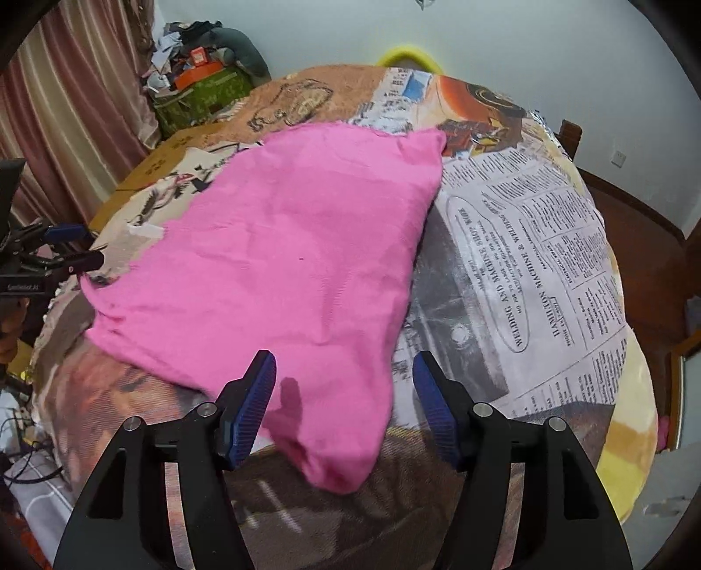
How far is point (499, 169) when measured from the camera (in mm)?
225

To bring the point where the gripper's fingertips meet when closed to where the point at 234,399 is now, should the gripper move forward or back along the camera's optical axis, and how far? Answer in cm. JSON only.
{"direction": "back", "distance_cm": 4.9}

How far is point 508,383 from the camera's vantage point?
0.14 metres

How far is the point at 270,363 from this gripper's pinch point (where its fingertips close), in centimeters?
3.7

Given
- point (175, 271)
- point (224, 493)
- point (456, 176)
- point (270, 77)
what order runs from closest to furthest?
1. point (224, 493)
2. point (175, 271)
3. point (456, 176)
4. point (270, 77)

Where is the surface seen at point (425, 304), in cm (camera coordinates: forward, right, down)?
(17.6, 5.6, 0.9)

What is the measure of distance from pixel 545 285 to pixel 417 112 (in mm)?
291

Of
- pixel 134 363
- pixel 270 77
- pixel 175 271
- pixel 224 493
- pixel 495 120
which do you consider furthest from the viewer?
pixel 270 77

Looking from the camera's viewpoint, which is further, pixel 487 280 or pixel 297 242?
pixel 297 242

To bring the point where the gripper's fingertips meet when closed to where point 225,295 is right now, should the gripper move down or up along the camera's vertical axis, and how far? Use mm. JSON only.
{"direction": "up", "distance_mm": 34}

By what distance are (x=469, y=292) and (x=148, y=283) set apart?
0.25 metres

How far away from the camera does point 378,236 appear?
18.5cm

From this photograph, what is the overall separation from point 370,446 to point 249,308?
113 millimetres

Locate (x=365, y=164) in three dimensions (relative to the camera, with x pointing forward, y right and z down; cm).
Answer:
(23.3, 2.2, -11.9)

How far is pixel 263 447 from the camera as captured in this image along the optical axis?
12.1 centimetres

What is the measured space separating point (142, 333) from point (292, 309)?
0.11 metres

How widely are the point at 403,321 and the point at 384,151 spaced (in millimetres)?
181

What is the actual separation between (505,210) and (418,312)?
0.376 ft

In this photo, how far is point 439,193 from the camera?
0.689 ft

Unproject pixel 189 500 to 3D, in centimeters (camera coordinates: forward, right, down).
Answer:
(4.0, -3.4, 4.7)

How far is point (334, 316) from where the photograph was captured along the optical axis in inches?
6.73

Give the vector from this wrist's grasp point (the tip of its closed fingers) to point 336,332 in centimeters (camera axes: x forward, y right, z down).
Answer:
(3.6, -0.4, -1.2)

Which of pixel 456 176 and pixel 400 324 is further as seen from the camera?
pixel 456 176

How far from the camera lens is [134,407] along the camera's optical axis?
115 mm

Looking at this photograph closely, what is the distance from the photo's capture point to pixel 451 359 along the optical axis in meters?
0.15

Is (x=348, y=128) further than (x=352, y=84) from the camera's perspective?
No

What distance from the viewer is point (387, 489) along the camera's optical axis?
4.40 inches
